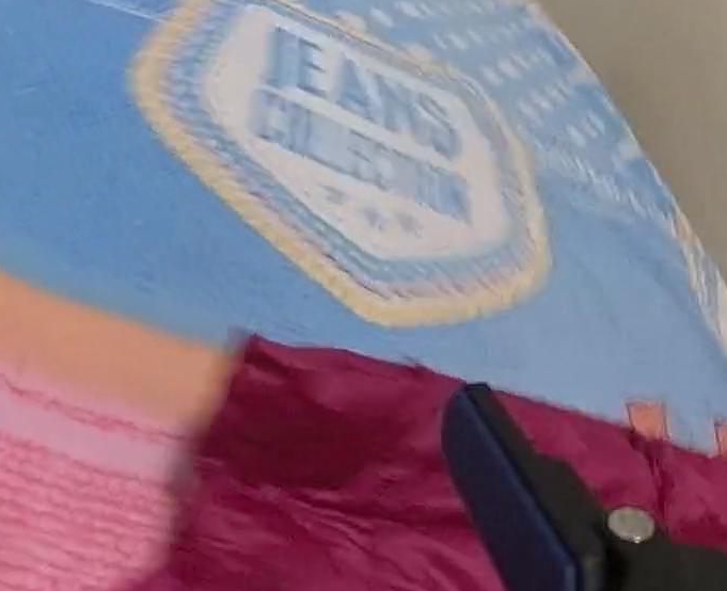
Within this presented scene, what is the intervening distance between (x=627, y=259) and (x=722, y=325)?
164 millimetres

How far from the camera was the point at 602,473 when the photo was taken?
34.5 cm

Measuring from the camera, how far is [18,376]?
0.697 ft

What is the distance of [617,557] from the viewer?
0.076 metres

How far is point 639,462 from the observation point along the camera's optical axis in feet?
1.198

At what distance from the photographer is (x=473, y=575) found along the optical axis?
0.246 meters

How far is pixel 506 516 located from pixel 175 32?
0.402 metres

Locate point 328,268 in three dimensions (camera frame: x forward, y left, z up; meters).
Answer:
(0.347, 0.019, 0.014)

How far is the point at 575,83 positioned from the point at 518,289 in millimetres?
522

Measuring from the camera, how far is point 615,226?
0.594m

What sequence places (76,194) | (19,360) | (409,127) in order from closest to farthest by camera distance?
(19,360) → (76,194) → (409,127)

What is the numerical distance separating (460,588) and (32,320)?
197 mm

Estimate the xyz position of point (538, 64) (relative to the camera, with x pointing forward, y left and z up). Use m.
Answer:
(0.802, -0.240, 0.288)

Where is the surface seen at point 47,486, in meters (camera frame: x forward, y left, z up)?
(0.196, 0.102, -0.067)

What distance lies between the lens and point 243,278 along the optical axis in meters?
0.307

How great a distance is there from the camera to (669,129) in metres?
1.766

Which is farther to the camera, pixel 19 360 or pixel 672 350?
pixel 672 350

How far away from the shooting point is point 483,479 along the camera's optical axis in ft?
0.339

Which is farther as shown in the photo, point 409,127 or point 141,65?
point 409,127

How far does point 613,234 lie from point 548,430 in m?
0.300

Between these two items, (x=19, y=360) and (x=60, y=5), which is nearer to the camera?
(x=19, y=360)

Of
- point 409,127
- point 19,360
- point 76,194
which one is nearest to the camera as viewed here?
point 19,360

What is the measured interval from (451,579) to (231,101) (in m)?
0.298
